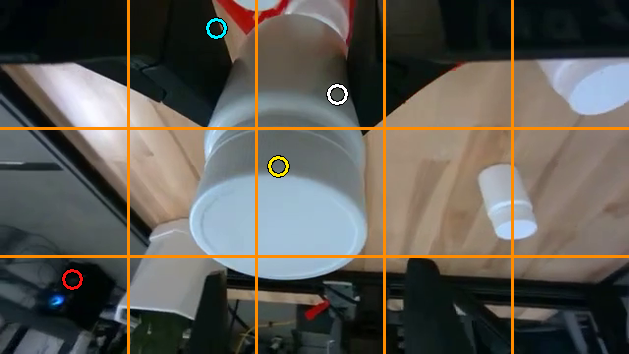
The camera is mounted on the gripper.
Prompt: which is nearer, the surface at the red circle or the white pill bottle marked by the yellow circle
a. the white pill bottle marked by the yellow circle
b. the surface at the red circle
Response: a.

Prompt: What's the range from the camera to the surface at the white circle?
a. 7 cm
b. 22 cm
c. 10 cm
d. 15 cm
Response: a.

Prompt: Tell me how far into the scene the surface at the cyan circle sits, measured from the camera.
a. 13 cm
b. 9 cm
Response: b.

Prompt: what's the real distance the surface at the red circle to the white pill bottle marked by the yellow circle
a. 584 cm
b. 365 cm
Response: b.

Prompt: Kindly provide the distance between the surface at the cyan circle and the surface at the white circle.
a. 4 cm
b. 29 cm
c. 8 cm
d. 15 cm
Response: a.

